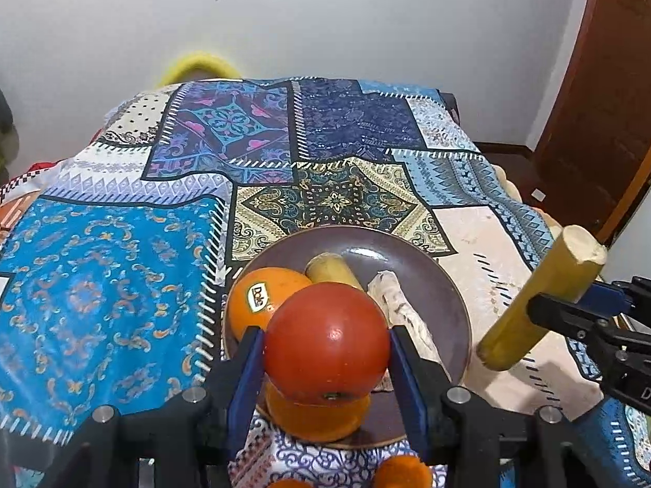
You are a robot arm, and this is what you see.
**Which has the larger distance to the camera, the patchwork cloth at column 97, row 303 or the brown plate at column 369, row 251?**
Of the pair the patchwork cloth at column 97, row 303 and the brown plate at column 369, row 251, the one farther out is the brown plate.

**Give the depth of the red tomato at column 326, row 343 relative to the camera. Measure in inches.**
The camera sees the red tomato at column 326, row 343 at a depth of 3.8 inches.

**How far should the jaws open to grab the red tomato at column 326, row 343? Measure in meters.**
The red tomato at column 326, row 343 is roughly 0.043 meters across.

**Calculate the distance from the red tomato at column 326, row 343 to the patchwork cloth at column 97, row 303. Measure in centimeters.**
As the crow flies, the red tomato at column 326, row 343 to the patchwork cloth at column 97, row 303 is 22.2 centimeters.

